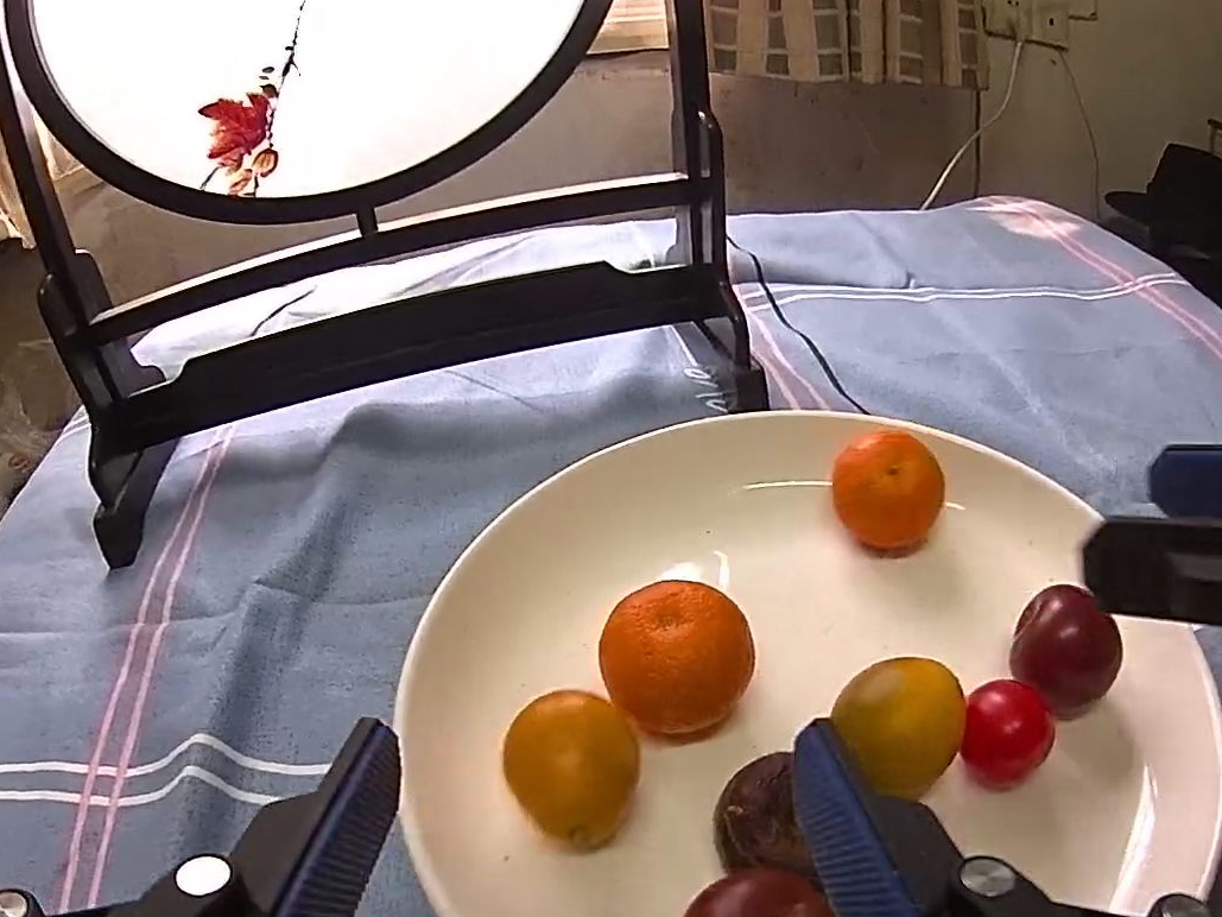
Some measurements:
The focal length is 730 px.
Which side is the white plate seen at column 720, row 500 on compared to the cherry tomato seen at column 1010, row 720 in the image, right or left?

left

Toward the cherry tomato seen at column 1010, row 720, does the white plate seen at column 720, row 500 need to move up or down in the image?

down

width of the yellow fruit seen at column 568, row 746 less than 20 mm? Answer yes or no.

no

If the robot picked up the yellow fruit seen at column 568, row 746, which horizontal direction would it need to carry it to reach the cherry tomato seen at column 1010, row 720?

right

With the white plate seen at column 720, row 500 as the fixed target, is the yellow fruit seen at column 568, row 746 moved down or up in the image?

up

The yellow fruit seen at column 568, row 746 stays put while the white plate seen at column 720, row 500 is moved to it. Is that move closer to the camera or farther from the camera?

closer

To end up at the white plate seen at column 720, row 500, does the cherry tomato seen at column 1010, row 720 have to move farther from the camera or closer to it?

farther

